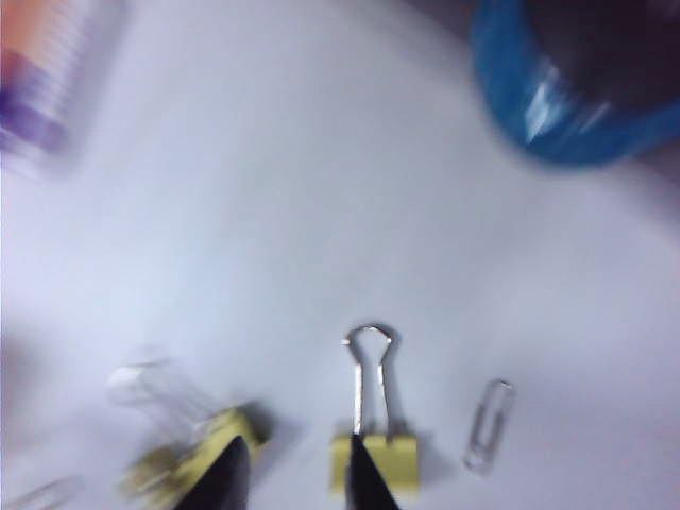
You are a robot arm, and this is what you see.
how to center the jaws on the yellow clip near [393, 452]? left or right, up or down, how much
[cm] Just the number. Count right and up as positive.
[+2.2, -4.4]
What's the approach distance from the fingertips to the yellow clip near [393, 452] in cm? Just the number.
3.1
